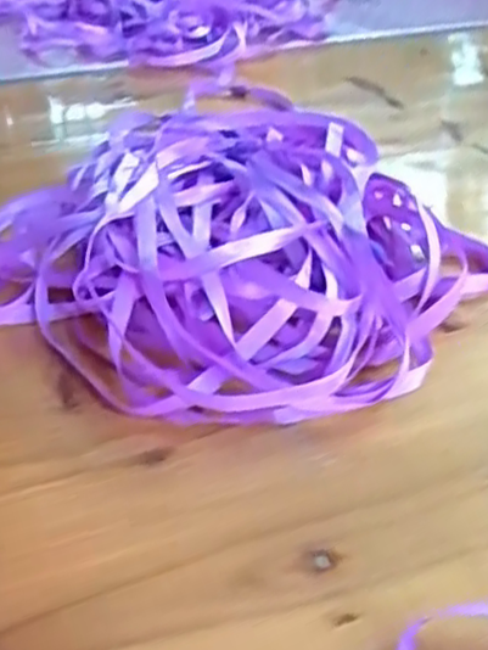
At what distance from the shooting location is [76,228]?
42.9 centimetres

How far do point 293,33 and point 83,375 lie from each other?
535 mm

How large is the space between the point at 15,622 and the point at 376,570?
0.434ft

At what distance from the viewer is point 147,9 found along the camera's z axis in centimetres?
81.3

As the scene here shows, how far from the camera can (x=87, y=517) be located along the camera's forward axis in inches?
12.38

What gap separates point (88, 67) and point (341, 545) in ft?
1.949

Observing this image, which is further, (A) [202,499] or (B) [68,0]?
(B) [68,0]

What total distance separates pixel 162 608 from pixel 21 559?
0.186 ft

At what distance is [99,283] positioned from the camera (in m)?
0.420

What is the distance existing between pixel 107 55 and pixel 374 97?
0.842 feet

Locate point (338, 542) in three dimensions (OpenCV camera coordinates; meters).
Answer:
(0.036, 0.083, 0.308)

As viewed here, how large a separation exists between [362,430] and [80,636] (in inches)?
5.91

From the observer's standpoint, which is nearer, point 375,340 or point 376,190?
point 375,340

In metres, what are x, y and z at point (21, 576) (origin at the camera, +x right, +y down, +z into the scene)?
(-0.081, 0.092, 0.287)

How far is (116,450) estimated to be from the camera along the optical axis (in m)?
0.345

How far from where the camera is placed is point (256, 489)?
32.8 cm

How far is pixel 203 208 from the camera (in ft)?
1.494

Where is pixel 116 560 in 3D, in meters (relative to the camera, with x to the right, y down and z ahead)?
(-0.048, 0.088, 0.297)

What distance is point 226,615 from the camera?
280 millimetres

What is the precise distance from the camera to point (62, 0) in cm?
86.9

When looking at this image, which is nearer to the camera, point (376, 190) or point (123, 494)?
point (123, 494)

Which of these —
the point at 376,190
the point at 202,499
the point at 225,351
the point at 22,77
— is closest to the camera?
the point at 202,499

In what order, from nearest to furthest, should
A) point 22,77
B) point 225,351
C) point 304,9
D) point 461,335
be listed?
point 225,351, point 461,335, point 22,77, point 304,9
